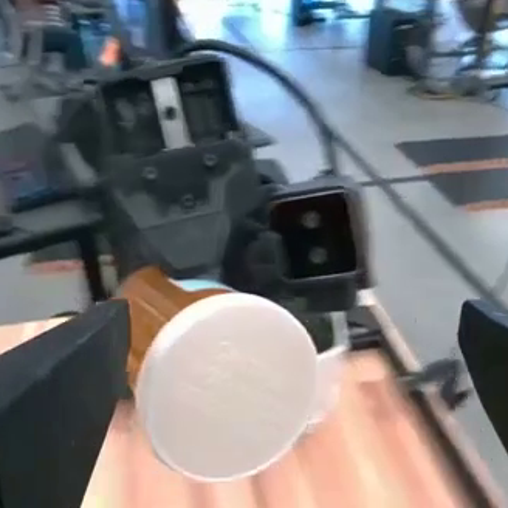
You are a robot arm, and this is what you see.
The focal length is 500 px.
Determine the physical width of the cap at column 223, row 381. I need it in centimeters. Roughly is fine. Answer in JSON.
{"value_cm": 4}

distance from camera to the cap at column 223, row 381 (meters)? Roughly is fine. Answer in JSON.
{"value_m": 0.11}

